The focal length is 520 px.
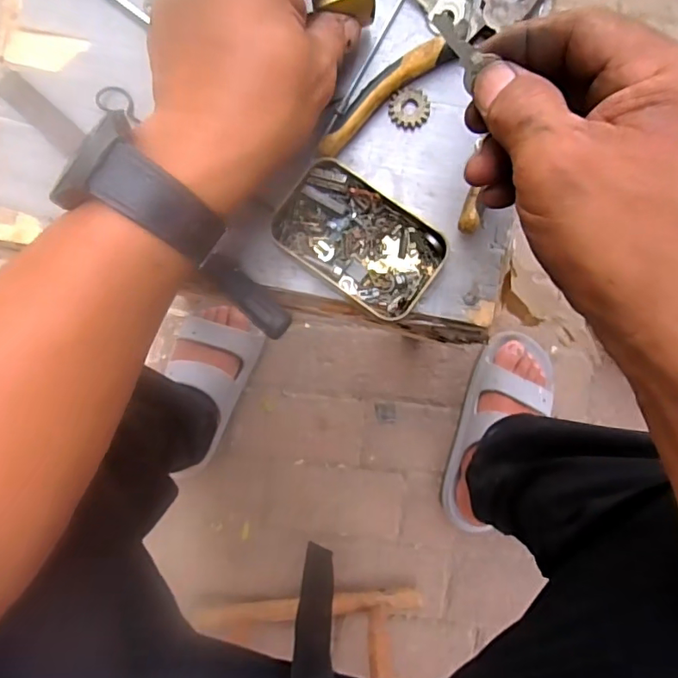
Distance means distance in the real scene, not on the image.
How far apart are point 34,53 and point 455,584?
0.762 metres

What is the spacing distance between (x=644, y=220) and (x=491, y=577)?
26.82 inches

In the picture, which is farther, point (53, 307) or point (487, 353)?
point (487, 353)

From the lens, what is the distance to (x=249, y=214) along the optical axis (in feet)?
0.985

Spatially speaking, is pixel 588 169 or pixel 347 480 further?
pixel 347 480

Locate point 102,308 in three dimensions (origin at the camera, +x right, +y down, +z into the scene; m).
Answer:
(-0.093, -0.012, 0.205)

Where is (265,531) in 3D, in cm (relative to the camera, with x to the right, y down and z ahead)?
(-10.5, 27.7, 75.0)

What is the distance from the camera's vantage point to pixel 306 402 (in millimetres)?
739

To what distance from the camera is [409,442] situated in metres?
0.748

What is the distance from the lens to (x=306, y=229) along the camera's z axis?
29.9 centimetres

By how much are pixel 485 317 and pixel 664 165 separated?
14.6 centimetres

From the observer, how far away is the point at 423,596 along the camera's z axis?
2.457 ft

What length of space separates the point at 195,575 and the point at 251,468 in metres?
0.165

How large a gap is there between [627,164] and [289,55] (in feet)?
0.464

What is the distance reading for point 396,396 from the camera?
75.0 centimetres

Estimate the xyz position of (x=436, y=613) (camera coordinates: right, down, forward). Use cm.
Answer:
(13.9, 39.2, 74.5)

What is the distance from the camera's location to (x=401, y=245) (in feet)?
0.994

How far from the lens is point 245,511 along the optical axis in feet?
2.479

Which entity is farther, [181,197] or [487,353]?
[487,353]

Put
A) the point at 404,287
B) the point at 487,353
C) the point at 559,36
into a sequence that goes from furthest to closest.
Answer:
the point at 487,353
the point at 404,287
the point at 559,36

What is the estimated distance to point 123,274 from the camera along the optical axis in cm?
20.5

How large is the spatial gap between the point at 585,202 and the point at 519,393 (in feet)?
1.769

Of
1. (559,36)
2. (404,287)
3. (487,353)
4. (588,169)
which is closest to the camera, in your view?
(588,169)
